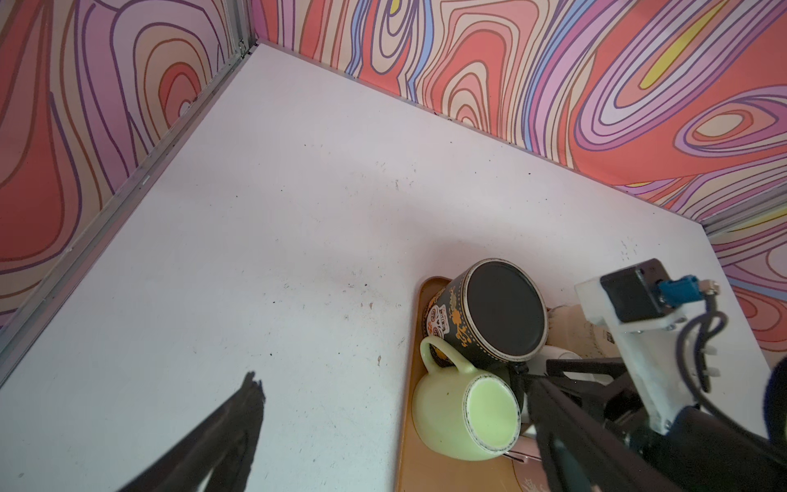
(1) With y measured downward from the top of the image, whose center has the lower y number, the black mug near 487,311 or the pale yellow-green ceramic mug near 465,408?
Solution: the black mug
(2) If the gripper slid straight sideways into the black mug near 487,311, which side of the black mug near 487,311, as the camera sees it, would not take the hit, left or right?
Solution: right
